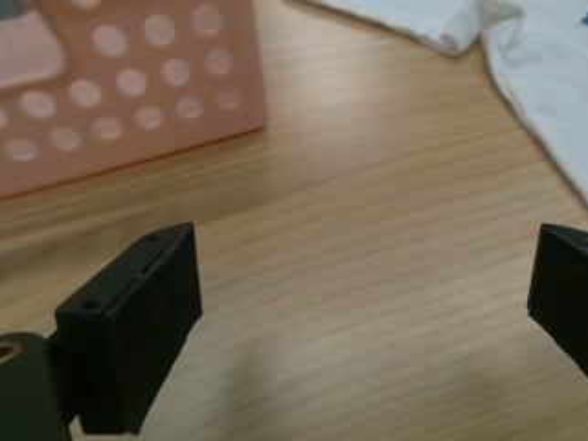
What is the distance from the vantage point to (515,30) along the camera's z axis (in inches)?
7.82

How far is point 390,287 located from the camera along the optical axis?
0.127 metres

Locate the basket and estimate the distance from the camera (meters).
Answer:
(125, 101), 0.146 meters

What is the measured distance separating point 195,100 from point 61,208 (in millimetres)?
68

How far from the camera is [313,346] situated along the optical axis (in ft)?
0.393

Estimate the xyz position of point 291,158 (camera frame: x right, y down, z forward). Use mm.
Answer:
(-1, -25, 164)

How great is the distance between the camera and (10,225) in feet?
0.530

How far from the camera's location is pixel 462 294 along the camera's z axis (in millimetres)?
122

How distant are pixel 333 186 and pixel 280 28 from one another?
11.9cm

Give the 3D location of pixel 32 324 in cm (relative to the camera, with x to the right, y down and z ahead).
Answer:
(-8.5, 3.4, 13.7)

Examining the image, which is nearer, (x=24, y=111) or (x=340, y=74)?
(x=24, y=111)

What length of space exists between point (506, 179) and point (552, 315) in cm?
7.9

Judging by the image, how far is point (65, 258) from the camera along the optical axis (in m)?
0.150

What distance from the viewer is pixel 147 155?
168 millimetres

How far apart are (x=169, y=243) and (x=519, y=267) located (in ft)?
0.354

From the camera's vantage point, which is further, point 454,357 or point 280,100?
point 280,100

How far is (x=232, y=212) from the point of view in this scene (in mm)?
153

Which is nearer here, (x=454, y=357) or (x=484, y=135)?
(x=454, y=357)
